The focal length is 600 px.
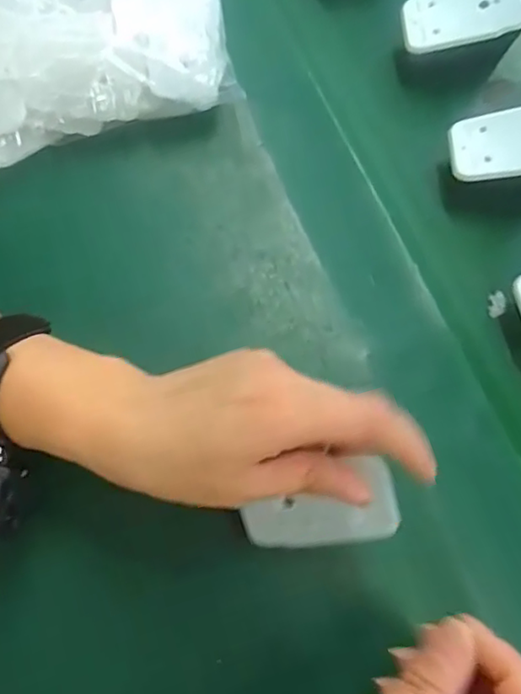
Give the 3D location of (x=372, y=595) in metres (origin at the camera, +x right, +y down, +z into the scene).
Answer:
(0.054, 0.124, 0.305)

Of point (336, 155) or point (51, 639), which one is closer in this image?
point (51, 639)

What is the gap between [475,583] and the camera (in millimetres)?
307

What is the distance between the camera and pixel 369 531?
278 millimetres

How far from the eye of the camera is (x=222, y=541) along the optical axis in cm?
31.8

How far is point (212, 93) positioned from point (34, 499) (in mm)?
254

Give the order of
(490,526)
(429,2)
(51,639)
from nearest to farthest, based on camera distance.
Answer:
(51,639)
(490,526)
(429,2)

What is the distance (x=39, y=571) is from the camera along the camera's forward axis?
0.295 m

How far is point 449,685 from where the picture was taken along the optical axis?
22.2 cm

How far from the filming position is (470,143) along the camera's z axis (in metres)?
0.368

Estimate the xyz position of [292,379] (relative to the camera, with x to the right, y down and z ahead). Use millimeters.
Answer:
(12, 13, 246)

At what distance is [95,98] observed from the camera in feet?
1.150

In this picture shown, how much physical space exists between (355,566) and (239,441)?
4.88 inches

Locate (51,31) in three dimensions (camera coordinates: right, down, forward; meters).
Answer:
(-0.125, -0.189, 0.348)

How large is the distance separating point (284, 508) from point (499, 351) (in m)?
0.158

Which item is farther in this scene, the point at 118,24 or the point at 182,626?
the point at 118,24

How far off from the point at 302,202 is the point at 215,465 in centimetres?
19.5

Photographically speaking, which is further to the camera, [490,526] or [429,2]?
[429,2]

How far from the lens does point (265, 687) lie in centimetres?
28.8

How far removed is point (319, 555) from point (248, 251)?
0.175 metres

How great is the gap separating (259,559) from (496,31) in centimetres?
33.6

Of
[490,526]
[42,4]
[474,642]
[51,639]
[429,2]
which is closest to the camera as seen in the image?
[474,642]

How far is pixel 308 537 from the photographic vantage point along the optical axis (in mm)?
286
